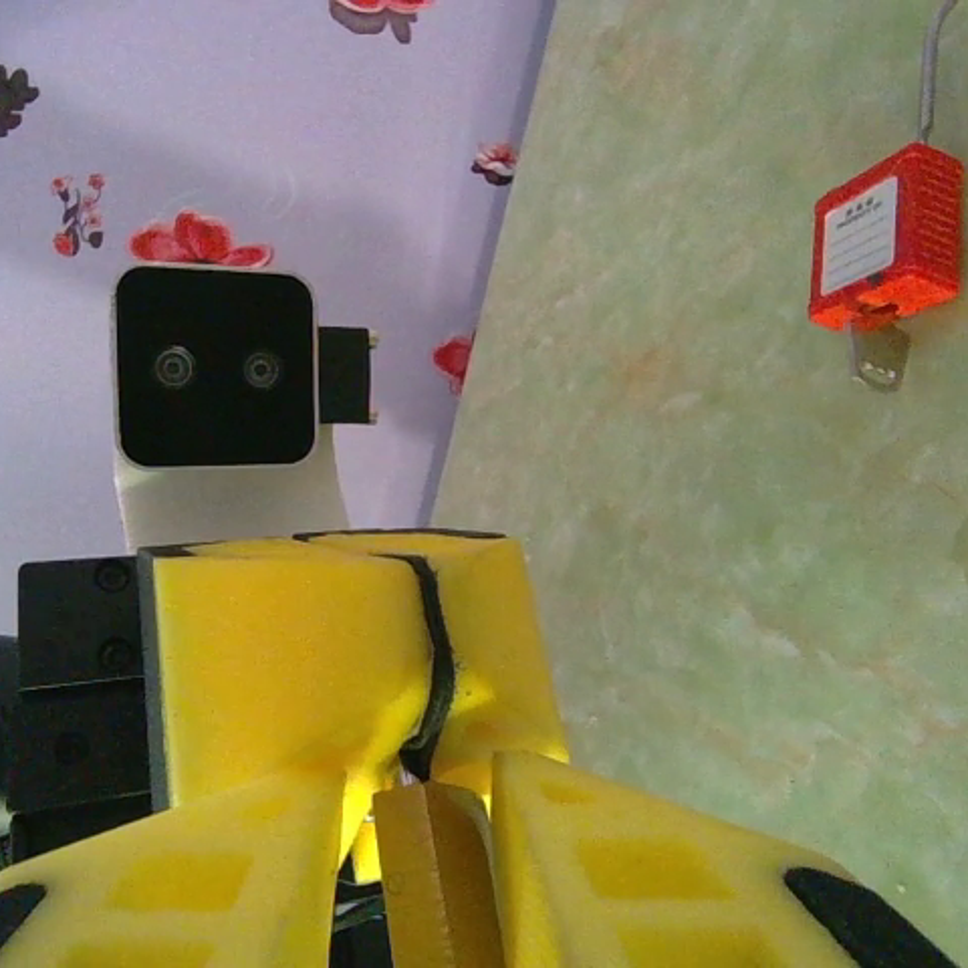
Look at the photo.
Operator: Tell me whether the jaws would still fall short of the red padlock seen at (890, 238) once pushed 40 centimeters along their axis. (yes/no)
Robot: No.
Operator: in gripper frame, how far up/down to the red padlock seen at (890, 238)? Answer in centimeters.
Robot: Up by 4.2 centimeters.
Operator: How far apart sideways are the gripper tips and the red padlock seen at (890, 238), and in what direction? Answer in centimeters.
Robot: Right by 14.6 centimeters.
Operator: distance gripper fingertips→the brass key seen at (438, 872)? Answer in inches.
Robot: 0.6 inches.
